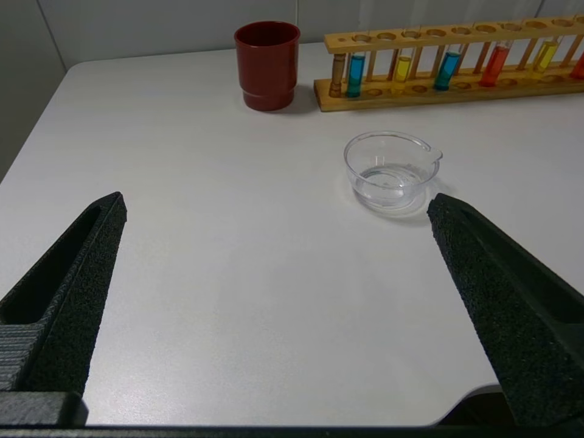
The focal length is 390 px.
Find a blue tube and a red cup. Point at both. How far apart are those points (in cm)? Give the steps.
Blue tube: at (451, 58), depth: about 46.7 cm
Red cup: at (266, 84), depth: about 49.3 cm
Gap in the image plane: about 22.1 cm
Depth gap = 49.3 - 46.7 = 2.6 cm
Total distance = sqrt(gap in the image plane^2 + depth gap^2) = sqrt(22.1^2 + 2.6^2) = 22.3 cm
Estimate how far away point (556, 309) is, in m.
0.08
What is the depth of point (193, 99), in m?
0.54
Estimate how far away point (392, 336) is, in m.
0.29
